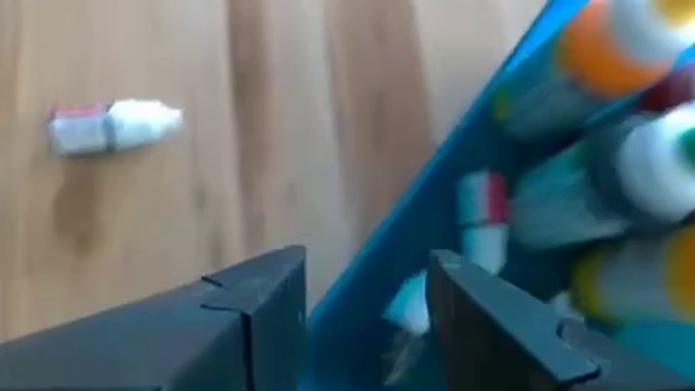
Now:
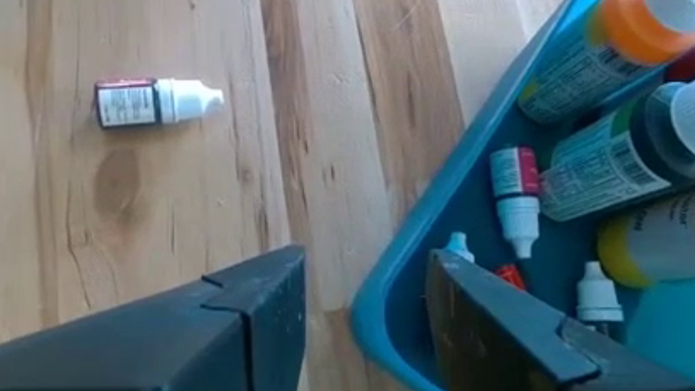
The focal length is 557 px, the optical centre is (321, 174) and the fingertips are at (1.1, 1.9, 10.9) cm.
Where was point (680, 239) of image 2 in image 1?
[648, 281]
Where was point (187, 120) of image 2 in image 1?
[142, 145]
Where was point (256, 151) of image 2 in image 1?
[215, 172]
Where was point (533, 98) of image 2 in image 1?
[509, 117]
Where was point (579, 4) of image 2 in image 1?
[549, 23]
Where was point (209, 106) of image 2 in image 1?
[166, 129]
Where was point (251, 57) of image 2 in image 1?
[213, 75]
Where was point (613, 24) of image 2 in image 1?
[577, 52]
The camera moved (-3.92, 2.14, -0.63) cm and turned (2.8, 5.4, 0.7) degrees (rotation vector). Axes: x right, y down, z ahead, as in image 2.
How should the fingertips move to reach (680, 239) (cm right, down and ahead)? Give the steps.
Match in image 1: (648, 281)
Lens distortion: small
Corrected for the turn = (648, 281) rotated by (-2.8, -5.4, -0.7) degrees = (585, 300)
Shift in x = 585 - 680 = -95 px
Pixels from centre = 585 - 321 = 264 px
Depth = (focal length · move right - pixels from centre · move ahead) / shift = (557 · (-3.92) - 264 · (-0.63)) / (-95) = (-2183.44 - (-166.32)) / (-95) = -2017.12 / (-95) = 21.2 cm
Right of the camera = (x - centre x) · depth / focal length = (680 - 321) · 21.2 / 557 = 13.7 cm
Down from the camera = (y - centre y) · depth / focal length = (239 - 174) · 21.2 / 557 = 2.5 cm
From the fingertips = (right, down, depth) - fingertips = (13.7, 2.5, 21.2) - (1.1, 1.9, 10.9) = (12.6, 0.6, 10.3) cm
If I closed now, would that point be between the fingertips? no
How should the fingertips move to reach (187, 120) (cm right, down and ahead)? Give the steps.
Match in image 1: (142, 145)
Lens distortion: small
Corrected for the turn = (142, 145) rotated by (-2.8, -5.4, -0.7) degrees = (82, 174)
Shift in x = 82 - 187 = -105 px
Pixels from centre = 82 - 321 = -239 px
Depth = (focal length · move right - pixels from centre · move ahead) / shift = (557 · (-3.92) - (-239) · (-0.63)) / (-105) = (-2183.44 - 150.57) / (-105) = -2334.01 / (-105) = 22.2 cm
Right of the camera = (x - centre x) · depth / focal length = (187 - 321) · 22.2 / 557 = -5.3 cm
Down from the camera = (y - centre y) · depth / focal length = (120 - 174) · 22.2 / 557 = -2.2 cm
From the fingertips = (right, down, depth) - fingertips = (-5.3, -2.2, 22.2) - (1.1, 1.9, 10.9) = (-6.4, -4.1, 11.3) cm
If I closed now, would that point be between the fingertips? no
